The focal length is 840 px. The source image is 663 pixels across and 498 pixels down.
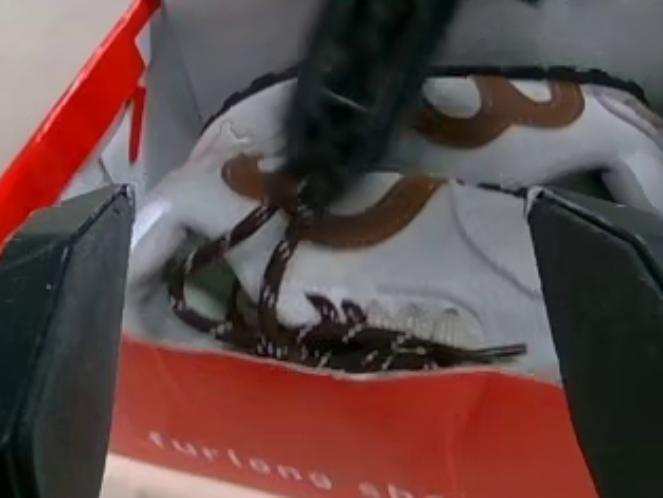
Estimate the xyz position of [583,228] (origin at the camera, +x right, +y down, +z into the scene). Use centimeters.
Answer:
(2.7, -0.2, 9.1)

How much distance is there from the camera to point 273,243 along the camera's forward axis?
218mm

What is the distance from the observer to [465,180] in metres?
0.244

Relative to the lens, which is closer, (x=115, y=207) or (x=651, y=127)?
(x=115, y=207)

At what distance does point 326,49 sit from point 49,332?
0.504 feet

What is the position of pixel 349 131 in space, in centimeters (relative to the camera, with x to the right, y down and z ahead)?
(0.4, -3.1, 21.5)

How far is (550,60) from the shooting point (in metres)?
0.273

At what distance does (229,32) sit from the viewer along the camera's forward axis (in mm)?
294

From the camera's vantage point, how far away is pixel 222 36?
0.296 meters

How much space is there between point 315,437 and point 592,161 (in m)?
0.109

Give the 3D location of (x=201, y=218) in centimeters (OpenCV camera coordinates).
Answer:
(-3.5, -0.9, 22.2)

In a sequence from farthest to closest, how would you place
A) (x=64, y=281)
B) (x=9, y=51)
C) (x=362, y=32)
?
(x=9, y=51) → (x=362, y=32) → (x=64, y=281)

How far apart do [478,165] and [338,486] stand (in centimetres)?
9.8

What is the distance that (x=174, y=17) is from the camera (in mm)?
296

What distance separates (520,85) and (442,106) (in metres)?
0.025

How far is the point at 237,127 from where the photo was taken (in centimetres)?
25.4

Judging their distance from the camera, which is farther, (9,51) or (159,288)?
(9,51)

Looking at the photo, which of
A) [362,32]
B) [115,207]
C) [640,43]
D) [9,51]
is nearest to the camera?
[115,207]

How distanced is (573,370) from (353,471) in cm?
13.0

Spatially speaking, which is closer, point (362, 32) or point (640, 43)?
point (362, 32)

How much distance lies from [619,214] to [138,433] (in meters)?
0.178

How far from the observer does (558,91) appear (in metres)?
0.252

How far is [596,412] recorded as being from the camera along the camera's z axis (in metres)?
0.087
